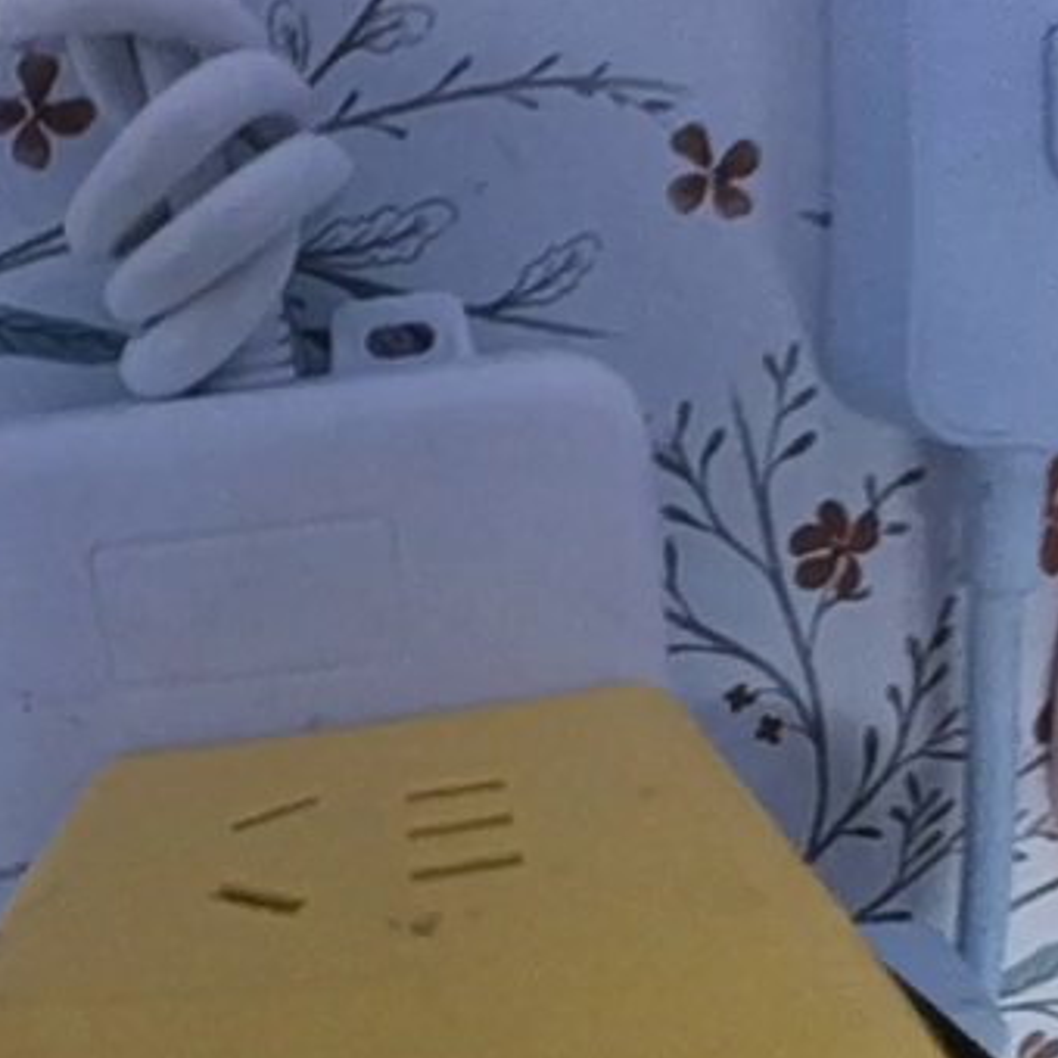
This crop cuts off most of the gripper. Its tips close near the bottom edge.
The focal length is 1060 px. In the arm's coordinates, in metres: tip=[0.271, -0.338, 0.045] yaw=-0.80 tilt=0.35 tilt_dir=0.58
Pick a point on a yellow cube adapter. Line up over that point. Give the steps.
Yellow cube adapter: pixel (477, 972)
Going straight down, the gripper lands at: (414, 846)
Gap right in the picture ≈ 0.000 m
Gap up in the picture ≈ 0.027 m (measured parallel to the ground, though from here the point appears below the landing spot)
Picture right, in the arm's axes = (cos(yaw), sin(yaw)) = (cos(-0.80), sin(-0.80)) = (0.697, -0.717)
Picture up, in the arm's axes = (-sin(yaw), cos(yaw)) = (0.717, 0.697)
Move = gap right × picture right + gap up × picture up = 0.000 × (0.697, -0.717) + 0.027 × (0.717, 0.697) = (0.019, 0.019) m
Target = tip + move = (0.271, -0.338) + (0.019, 0.019) = (0.290, -0.319) m
Distance to move = √(0.019² + 0.019²) = 0.027 m
Already lined up (within 0.02 m)? 0.027 ≥ 0.02, so no
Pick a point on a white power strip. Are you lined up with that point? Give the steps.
White power strip: pixel (393, 536)
Going straight down, the gripper lands at: (414, 846)
Gap right in the picture ≈ -0.004 m
Gap up in the picture ≈ 0.047 m
Picture right, in the arm's axes = (cos(yaw), sin(yaw)) = (cos(-0.80), sin(-0.80)) = (0.697, -0.717)
Picture up, in the arm's axes = (-sin(yaw), cos(yaw)) = (0.717, 0.697)
Move = gap right × picture right + gap up × picture up = -0.004 × (0.697, -0.717) + 0.047 × (0.717, 0.697) = (0.031, 0.036) m
Target = tip + move = (0.271, -0.338) + (0.031, 0.036) = (0.302, -0.302) m
Distance to move = √(0.031² + 0.036²) = 0.048 m
Lined up (within 0.02 m)? 0.048 ≥ 0.02, so no
